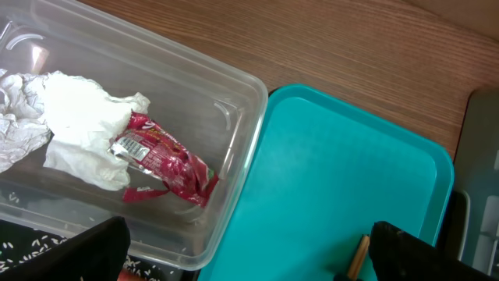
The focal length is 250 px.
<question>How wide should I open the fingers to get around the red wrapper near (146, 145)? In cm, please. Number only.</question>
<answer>4</answer>
